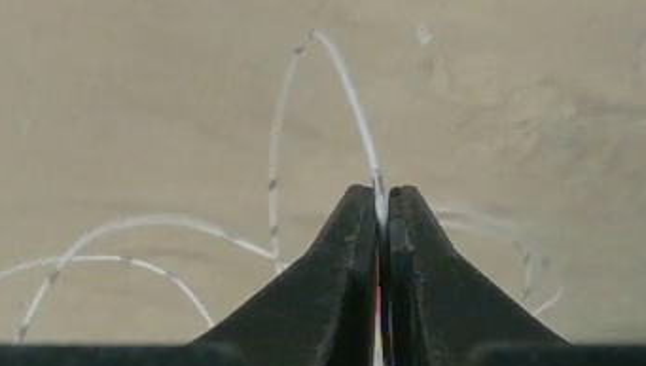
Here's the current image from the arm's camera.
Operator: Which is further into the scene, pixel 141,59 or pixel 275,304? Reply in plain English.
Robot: Pixel 141,59 lies farther out.
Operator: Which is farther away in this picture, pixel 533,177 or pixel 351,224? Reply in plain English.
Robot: The more distant is pixel 533,177.
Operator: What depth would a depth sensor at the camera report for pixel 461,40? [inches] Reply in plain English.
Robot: It's roughly 12.2 inches from the lens.
